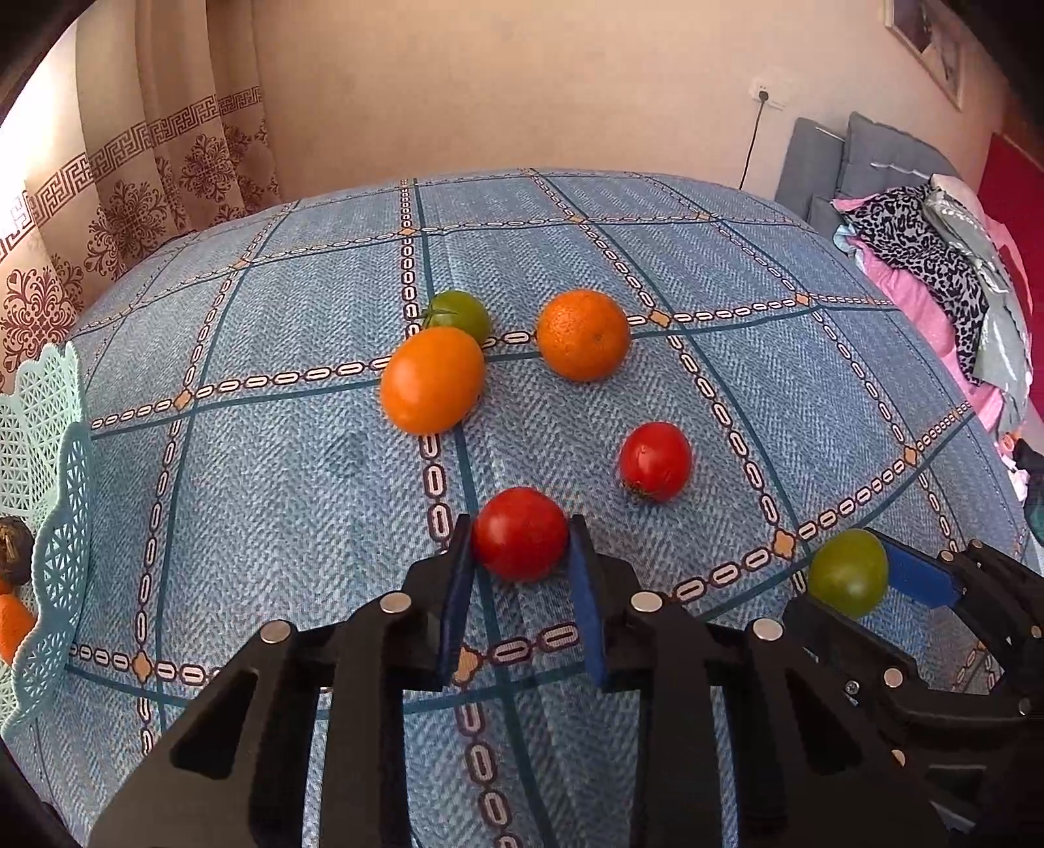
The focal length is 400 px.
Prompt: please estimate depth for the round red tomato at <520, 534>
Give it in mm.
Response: 107 millimeters

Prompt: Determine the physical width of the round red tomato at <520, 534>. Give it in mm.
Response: 26 millimeters

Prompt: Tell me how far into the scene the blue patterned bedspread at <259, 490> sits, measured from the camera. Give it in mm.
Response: 130 millimeters

